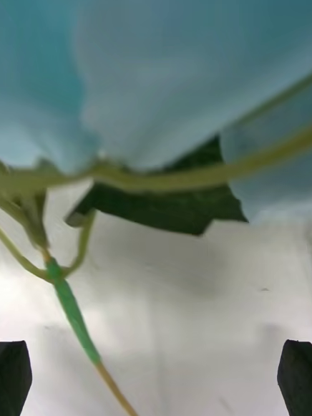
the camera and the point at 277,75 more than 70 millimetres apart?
Yes

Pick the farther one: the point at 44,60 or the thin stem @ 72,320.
thin stem @ 72,320

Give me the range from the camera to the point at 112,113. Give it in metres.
0.097

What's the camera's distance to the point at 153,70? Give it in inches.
3.7

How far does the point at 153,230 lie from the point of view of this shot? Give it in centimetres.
11.4

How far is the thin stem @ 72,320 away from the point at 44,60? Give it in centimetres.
10.5

